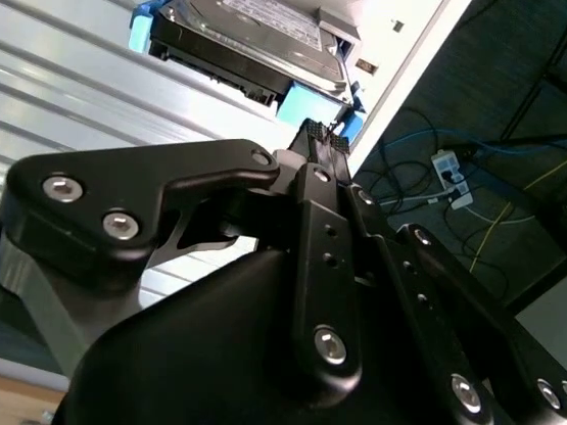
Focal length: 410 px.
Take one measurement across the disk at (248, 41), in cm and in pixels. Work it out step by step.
Physical size ≈ 9.5 cm
Edges: (166, 4), (348, 87)
Apparent size = √((348 - 166)² + (87 - 4)²) = 200 px
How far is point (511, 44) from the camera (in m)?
1.108
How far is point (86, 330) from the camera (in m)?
0.064
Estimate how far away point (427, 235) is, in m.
0.120
